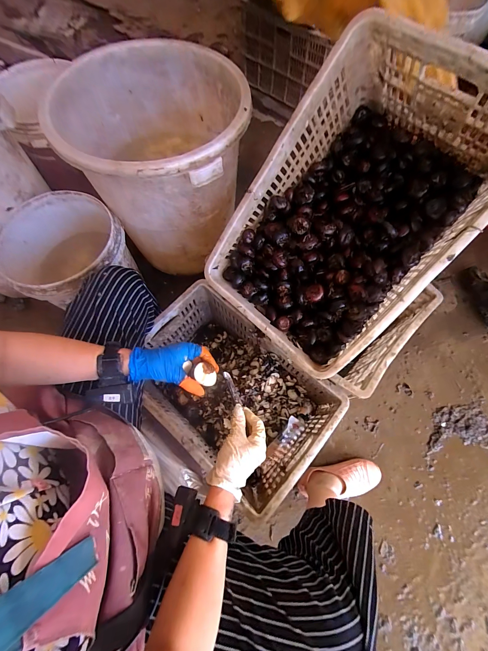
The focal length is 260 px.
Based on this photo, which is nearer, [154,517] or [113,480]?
[113,480]

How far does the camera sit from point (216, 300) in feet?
2.302

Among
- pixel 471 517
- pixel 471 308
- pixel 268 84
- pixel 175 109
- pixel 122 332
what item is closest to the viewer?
pixel 122 332

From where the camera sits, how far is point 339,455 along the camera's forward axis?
788mm

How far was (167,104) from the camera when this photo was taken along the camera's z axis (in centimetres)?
84.6

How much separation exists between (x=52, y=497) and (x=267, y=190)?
58.8 centimetres

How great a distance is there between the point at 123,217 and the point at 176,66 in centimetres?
45.5

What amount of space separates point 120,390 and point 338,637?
1.401 ft

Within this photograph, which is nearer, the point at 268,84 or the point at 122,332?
the point at 122,332

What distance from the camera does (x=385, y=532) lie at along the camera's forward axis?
0.724 meters

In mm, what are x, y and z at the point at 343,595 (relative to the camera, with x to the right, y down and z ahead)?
(135, 368, 360)

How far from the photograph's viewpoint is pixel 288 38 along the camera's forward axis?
1.076 meters

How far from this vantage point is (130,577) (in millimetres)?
308

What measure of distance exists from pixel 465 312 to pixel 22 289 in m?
1.387

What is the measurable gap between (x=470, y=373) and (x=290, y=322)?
757mm

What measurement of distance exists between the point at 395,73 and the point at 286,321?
473mm

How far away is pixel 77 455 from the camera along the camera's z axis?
1.012ft

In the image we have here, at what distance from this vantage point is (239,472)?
1.315ft

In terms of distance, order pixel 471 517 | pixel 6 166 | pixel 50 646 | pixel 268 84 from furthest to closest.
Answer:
pixel 268 84
pixel 471 517
pixel 6 166
pixel 50 646

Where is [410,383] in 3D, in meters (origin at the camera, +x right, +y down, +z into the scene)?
(0.551, 0.193, 0.873)

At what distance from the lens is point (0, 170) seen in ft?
2.128

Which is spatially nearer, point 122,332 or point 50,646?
point 50,646

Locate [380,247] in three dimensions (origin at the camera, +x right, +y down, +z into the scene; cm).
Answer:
(27.6, -15.7, 53.4)
